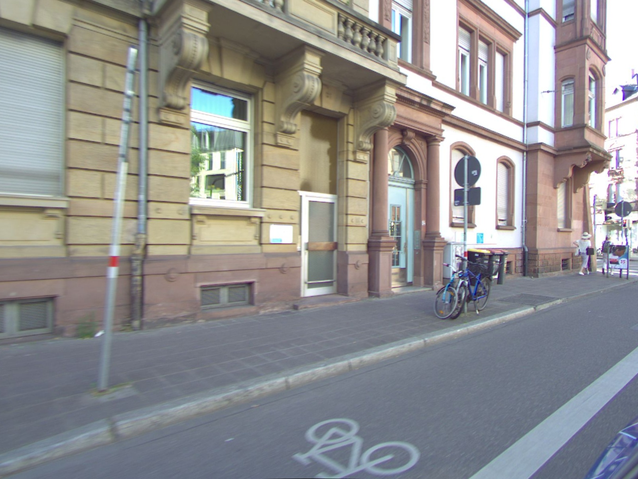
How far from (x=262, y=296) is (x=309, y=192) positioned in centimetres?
239

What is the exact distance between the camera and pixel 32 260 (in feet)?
16.4

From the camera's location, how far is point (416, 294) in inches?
366

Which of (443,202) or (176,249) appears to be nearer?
(176,249)

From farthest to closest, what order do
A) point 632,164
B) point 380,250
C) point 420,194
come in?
point 632,164 → point 420,194 → point 380,250

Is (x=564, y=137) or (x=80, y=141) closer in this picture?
(x=80, y=141)

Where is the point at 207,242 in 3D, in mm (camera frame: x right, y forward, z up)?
(-1832, 6516, -47)

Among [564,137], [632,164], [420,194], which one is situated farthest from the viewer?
[632,164]

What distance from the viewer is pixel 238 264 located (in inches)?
267

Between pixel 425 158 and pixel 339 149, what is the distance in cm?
309

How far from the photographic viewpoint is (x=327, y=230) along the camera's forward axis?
8.70 m

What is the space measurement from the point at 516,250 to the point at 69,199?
14069mm

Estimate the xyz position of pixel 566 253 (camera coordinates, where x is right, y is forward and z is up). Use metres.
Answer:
(10.22, 16.51, -0.56)

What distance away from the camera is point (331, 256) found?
884cm

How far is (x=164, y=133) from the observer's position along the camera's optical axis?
19.7 ft

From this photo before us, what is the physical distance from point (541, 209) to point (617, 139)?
41.7 meters

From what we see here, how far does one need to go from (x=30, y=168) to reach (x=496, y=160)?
1297 cm

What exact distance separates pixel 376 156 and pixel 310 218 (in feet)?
7.56

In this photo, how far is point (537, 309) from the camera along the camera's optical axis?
846cm

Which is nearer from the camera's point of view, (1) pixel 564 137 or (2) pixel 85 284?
(2) pixel 85 284

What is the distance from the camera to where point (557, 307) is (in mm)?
8727

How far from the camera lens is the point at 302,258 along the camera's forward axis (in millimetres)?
7763

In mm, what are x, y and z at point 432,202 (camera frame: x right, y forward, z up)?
(3051, 10651, 958)
